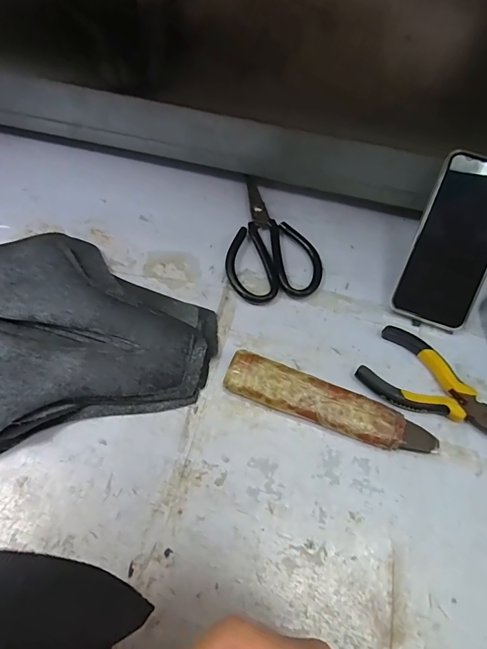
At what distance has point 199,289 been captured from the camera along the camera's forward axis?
42.2 centimetres

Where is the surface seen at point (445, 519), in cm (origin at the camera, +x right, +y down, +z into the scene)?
(16.4, 15.8, 32.8)

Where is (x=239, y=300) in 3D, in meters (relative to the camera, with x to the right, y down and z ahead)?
(-0.004, -0.025, 0.417)

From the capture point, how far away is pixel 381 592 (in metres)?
0.302

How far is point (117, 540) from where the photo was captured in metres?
0.312

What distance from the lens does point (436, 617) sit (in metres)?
0.298

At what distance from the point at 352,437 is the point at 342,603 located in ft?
0.397

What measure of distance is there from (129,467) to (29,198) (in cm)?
33.1

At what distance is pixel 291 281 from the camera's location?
42.6 cm

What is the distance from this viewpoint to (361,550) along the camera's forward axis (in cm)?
31.6

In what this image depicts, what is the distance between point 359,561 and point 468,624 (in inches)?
3.37

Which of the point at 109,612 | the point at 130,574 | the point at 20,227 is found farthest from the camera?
the point at 20,227

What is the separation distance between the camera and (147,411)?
0.359 metres

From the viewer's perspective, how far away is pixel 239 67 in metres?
0.466

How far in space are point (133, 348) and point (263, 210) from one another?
215 mm

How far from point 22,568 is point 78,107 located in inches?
17.58

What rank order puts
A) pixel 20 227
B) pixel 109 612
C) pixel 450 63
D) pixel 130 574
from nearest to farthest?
pixel 109 612, pixel 130 574, pixel 20 227, pixel 450 63

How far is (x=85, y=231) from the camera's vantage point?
1.487 feet

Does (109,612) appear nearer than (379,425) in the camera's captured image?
Yes

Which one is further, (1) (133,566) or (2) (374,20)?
(2) (374,20)

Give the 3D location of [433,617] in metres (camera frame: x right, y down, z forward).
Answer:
(0.140, 0.215, 0.298)

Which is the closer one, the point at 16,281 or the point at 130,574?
the point at 130,574

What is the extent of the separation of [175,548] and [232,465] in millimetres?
76
